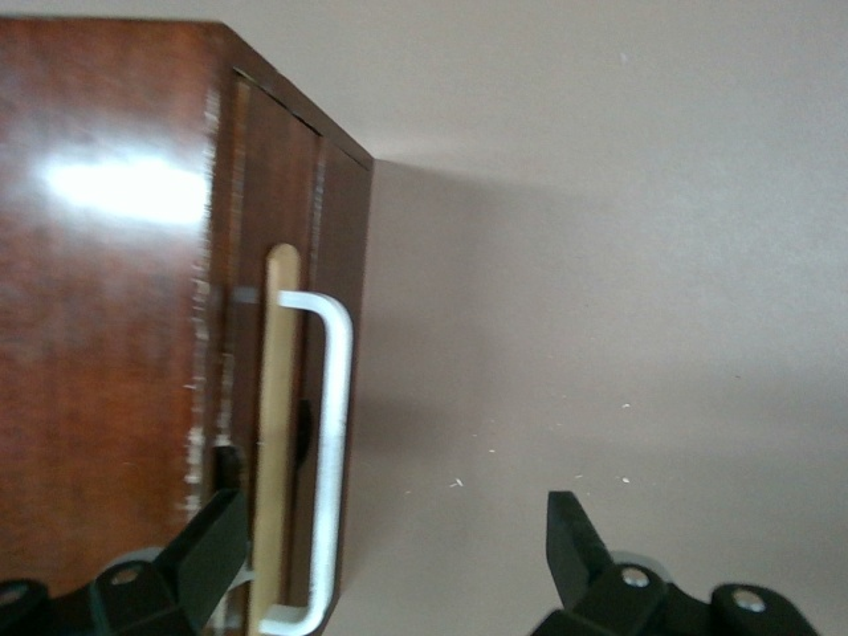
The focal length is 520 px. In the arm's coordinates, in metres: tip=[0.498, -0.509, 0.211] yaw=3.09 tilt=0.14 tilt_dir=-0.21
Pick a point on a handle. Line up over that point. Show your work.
Handle: at (330, 437)
Where the gripper would land: (457, 387)
Gap right in the image ~ -0.042 m
Gap up in the image ~ 0.008 m (measured in the arm's xy plane; from this camera angle, the point appears below the landing spot)
Image right, in the arm's axes = (cos(yaw), sin(yaw)) = (cos(3.09), sin(3.09)) = (-0.999, 0.052)
Image up, in the arm's axes = (-sin(yaw), cos(yaw)) = (-0.052, -0.999)
Move = gap right * image right + gap up * image up = -0.042 * (-0.999, 0.052) + 0.008 * (-0.052, -0.999) = (0.042, -0.010) m
Goal = tip + move = (0.498, -0.509) + (0.042, -0.010) = (0.540, -0.519) m
Distance to move = sqrt(0.042**2 + (-0.010)**2) = 0.043 m
Lined up already (within 0.02 m)? 0.043 >= 0.02, so no
